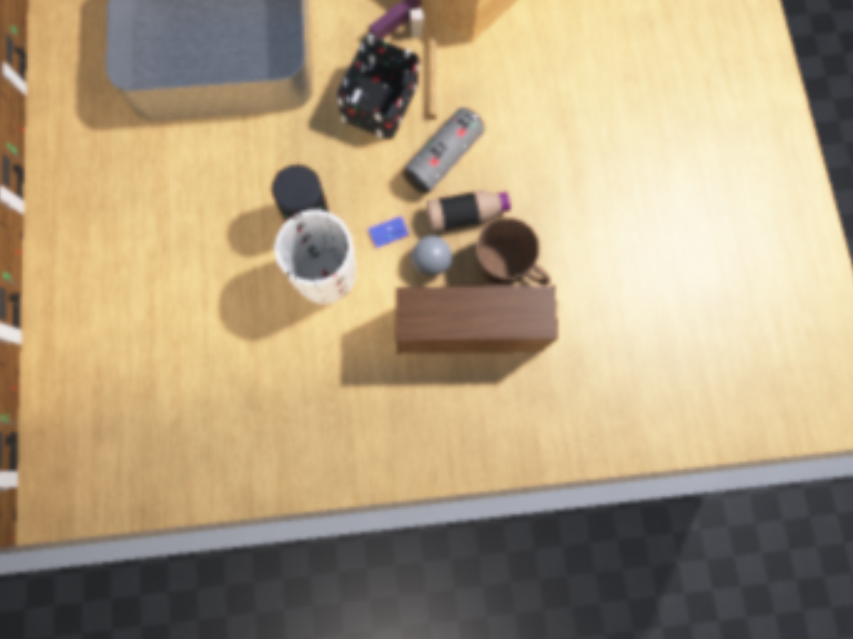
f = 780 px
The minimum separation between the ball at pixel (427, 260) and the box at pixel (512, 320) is 3.6 centimetres.
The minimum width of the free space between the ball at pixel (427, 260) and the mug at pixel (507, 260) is 3.2 centimetres.
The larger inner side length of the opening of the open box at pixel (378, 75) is 10.5 centimetres.
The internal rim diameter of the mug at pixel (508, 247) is 8.3 centimetres.
